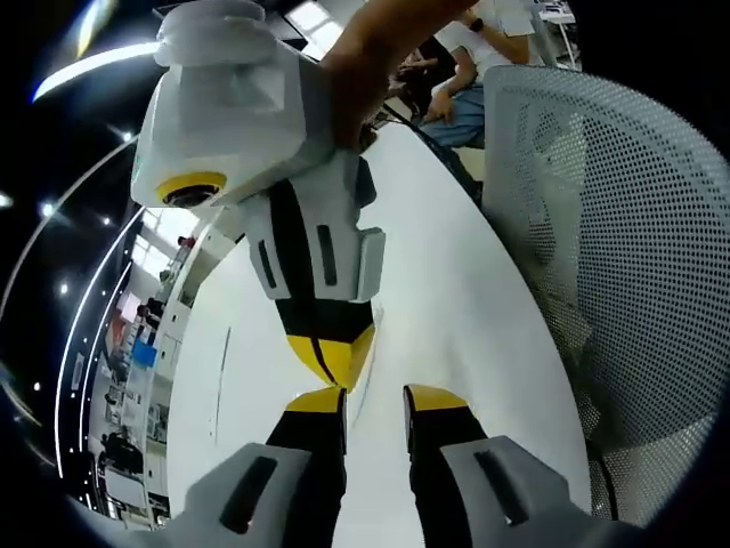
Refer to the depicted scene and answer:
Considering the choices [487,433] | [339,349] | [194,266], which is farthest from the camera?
[194,266]

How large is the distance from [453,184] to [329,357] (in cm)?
29.3

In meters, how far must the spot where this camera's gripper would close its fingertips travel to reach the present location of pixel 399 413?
0.112

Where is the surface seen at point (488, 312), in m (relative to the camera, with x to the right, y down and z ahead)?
(0.107, 0.034, 0.200)

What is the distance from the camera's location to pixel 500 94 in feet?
0.475

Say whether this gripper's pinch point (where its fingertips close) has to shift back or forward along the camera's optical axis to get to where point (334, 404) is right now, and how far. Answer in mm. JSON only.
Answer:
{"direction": "back", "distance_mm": 36}

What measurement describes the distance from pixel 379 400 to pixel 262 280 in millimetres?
166

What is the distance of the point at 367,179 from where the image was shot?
0.102m

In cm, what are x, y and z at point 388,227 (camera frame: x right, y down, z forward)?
(2.5, -6.9, 34.7)

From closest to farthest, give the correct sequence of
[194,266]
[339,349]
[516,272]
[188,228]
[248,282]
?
[339,349] → [516,272] → [248,282] → [194,266] → [188,228]

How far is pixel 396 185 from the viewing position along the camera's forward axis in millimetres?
398

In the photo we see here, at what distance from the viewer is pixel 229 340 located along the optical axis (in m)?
0.490

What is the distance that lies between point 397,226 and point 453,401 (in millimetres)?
279

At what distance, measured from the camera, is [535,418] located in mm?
128

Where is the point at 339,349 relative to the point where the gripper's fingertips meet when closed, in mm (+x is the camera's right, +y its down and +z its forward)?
(-14, -12, -5)

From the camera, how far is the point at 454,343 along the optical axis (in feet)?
0.675

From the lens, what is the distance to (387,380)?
226 millimetres

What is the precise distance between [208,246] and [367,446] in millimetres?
3486

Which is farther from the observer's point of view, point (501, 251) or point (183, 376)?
point (183, 376)

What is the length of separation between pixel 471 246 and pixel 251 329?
1.417 feet

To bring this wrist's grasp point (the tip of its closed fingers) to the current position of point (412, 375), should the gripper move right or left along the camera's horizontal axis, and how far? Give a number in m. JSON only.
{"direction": "right", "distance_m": 0.042}

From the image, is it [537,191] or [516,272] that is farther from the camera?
[516,272]

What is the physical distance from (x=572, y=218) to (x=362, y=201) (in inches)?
6.10

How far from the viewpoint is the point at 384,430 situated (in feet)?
0.643

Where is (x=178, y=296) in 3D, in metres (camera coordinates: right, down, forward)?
(-2.294, 0.247, 2.196)

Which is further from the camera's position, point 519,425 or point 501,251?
point 501,251

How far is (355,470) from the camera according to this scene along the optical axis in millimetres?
185
